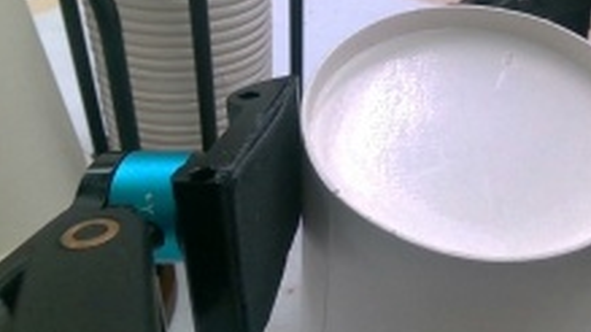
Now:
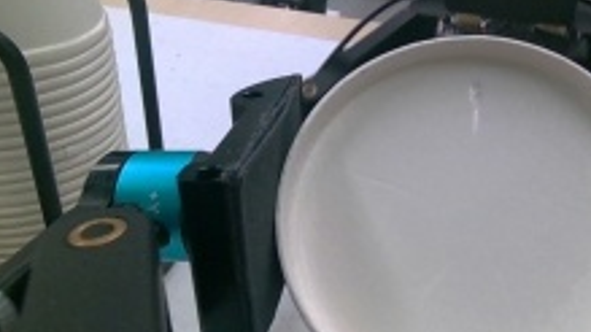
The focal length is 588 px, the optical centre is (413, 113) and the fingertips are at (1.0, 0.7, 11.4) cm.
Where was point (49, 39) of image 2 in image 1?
out of view
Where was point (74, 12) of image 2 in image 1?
out of view
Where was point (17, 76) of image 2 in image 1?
[196, 2]
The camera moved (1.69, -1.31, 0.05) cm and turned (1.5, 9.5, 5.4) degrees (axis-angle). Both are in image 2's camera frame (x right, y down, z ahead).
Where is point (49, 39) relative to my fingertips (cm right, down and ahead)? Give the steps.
Match in image 1: out of view, so can't triangulate
Estimated depth: about 20.6 cm
Right of the camera = (x - centre x) * depth / focal length = (49 - 413) * 20.6 / 588 = -12.8 cm
Down from the camera = (y - centre y) * depth / focal length = (39 - 113) * 20.6 / 588 = -2.6 cm
Offset = (right, down, depth) - fingertips = (-12.8, -2.6, 20.6) - (1.0, 0.7, 11.4) = (-13.8, -3.3, 9.2) cm
If I closed now, would that point be between the fingertips? no
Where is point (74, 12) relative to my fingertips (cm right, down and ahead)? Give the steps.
Match in image 1: out of view, so can't triangulate
Estimated depth: about 21.4 cm
Right of the camera: about -12.5 cm
Down from the camera: about -3.7 cm
Offset = (right, down, depth) - fingertips = (-12.5, -3.7, 21.4) - (1.0, 0.7, 11.4) = (-13.5, -4.4, 10.0) cm
If I closed now, would that point be between the fingertips? no
